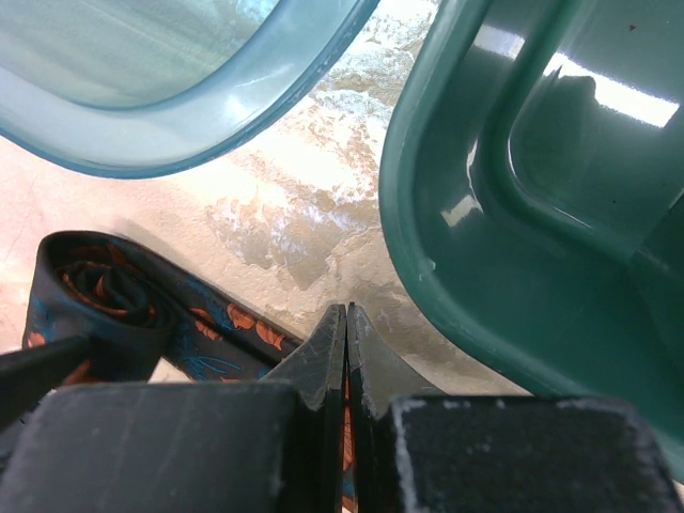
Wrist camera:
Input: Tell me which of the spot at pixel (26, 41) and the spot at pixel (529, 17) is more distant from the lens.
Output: The spot at pixel (26, 41)
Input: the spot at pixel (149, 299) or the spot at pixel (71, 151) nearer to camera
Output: The spot at pixel (71, 151)
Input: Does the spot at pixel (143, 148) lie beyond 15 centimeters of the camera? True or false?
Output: False
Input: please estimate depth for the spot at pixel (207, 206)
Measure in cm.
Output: 18.3 centimeters
